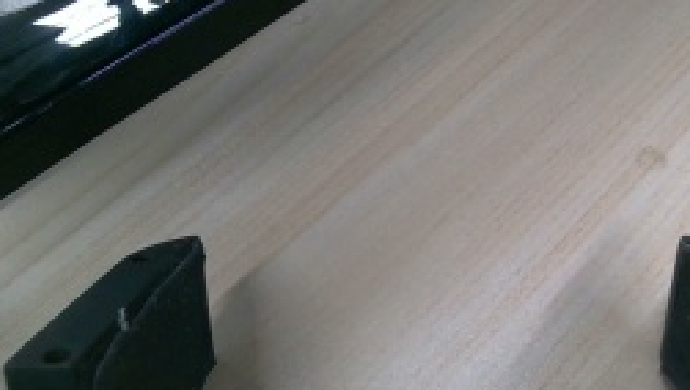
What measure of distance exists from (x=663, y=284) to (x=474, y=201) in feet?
0.125

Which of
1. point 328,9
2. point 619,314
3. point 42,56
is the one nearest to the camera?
point 619,314

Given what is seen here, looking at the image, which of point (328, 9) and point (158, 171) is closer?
point (158, 171)

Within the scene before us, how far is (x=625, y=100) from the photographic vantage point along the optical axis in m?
0.129

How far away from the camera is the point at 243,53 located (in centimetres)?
14.0

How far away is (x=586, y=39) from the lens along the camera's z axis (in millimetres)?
139

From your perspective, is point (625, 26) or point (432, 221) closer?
point (432, 221)

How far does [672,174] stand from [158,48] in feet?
0.356

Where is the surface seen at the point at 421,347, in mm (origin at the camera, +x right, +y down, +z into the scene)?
(13, 26, 101)

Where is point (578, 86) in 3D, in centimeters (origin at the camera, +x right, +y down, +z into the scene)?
(5.2, -2.4, 13.1)

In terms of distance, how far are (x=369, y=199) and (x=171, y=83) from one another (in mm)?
52

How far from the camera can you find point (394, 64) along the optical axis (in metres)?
0.137

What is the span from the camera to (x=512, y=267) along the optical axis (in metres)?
0.109

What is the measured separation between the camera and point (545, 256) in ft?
0.360

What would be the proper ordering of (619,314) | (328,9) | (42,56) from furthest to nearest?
(328,9) → (42,56) → (619,314)

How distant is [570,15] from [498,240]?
0.066 meters

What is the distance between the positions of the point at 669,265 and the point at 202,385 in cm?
8.6

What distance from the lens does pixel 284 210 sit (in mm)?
117

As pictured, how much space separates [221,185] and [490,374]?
0.207ft

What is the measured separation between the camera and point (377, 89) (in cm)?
13.3

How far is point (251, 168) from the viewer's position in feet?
0.404

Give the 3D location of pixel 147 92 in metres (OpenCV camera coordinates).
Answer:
(-0.042, -0.022, 0.131)
